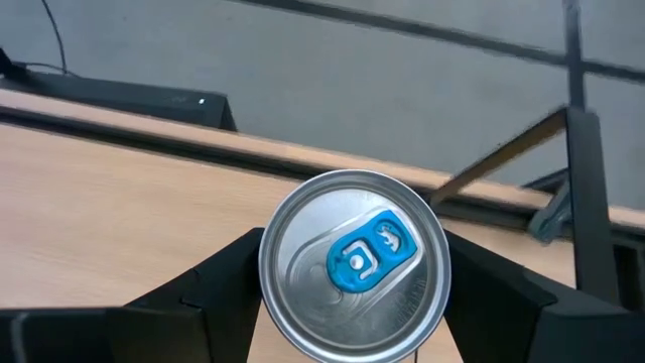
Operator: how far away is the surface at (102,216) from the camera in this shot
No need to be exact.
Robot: 23 centimeters or so.
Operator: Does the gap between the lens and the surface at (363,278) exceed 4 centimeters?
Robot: yes
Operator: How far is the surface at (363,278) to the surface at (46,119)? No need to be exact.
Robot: About 31 centimeters.
